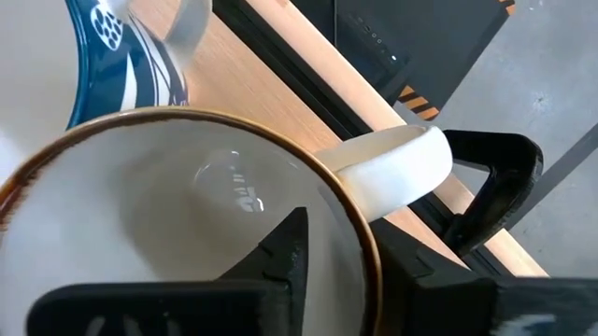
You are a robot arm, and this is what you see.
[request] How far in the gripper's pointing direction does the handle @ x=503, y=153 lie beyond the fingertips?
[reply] about 11.0 centimetres
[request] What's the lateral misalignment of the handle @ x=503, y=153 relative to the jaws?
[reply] right: 13.2 centimetres
